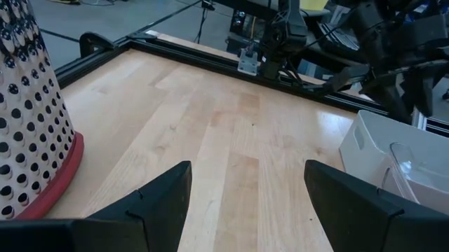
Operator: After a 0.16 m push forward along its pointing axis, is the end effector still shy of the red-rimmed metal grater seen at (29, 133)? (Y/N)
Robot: N
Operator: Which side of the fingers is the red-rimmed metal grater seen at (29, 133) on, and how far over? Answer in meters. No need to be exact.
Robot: Left: 0.17 m
